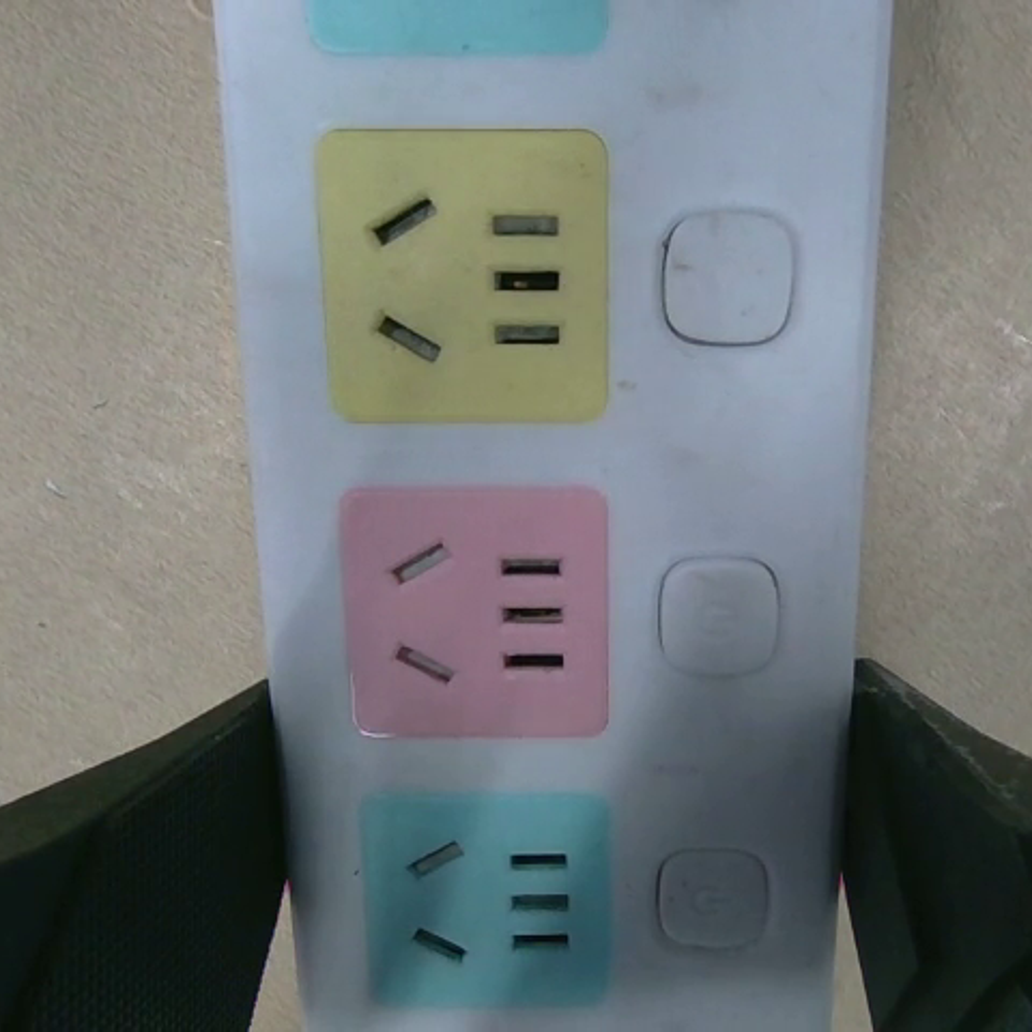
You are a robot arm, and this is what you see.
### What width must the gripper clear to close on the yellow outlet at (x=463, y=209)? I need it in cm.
Approximately 3.4 cm.

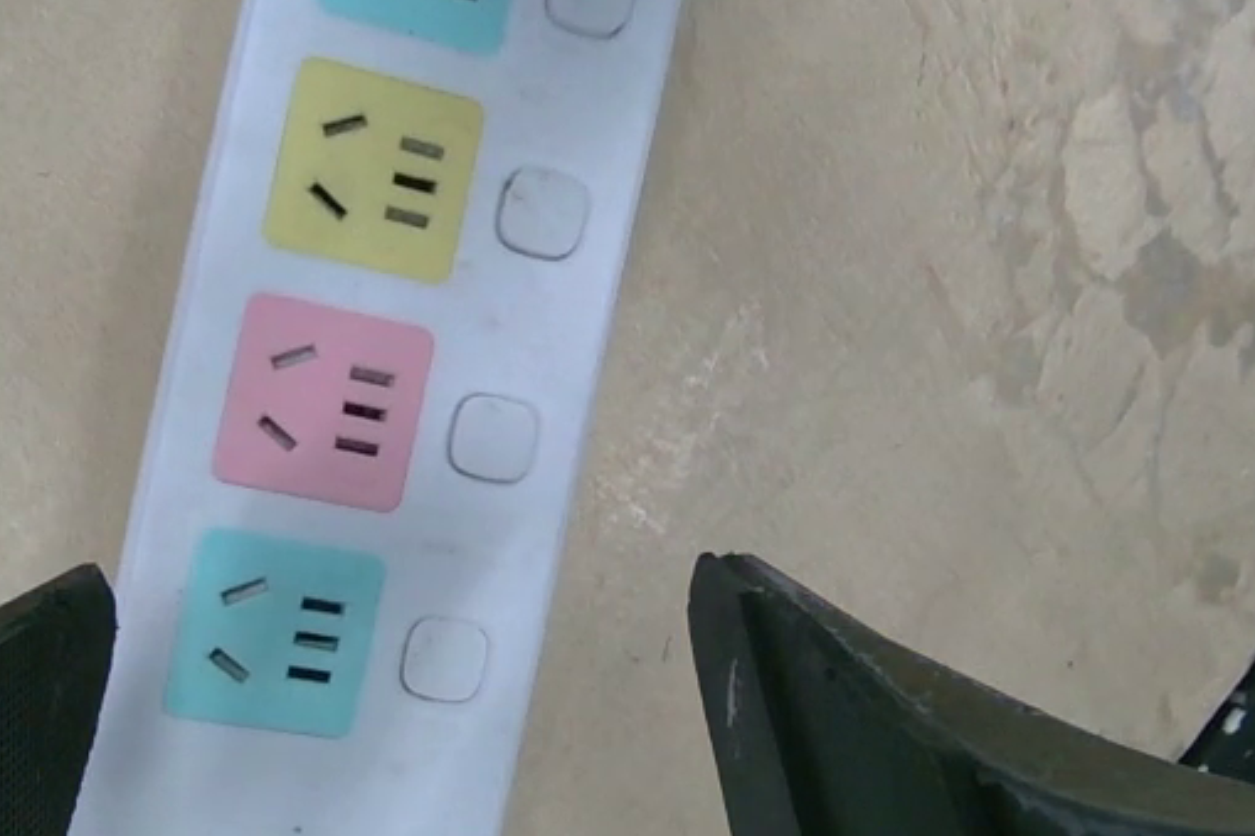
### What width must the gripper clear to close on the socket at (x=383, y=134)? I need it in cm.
Approximately 3.4 cm.

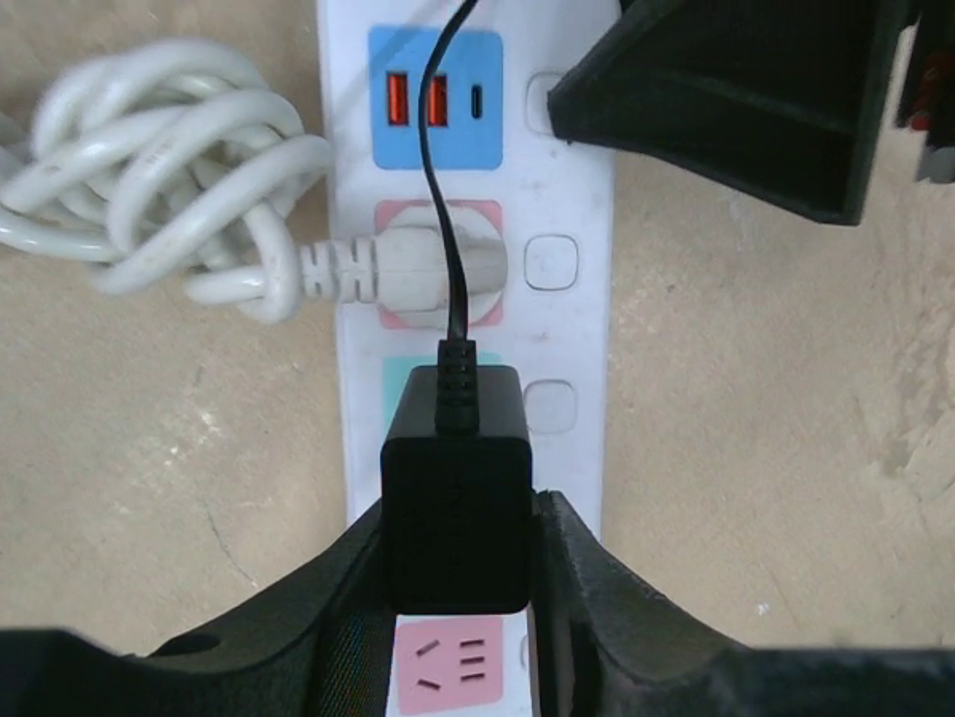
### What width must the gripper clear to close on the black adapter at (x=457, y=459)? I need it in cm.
Approximately 2.5 cm.

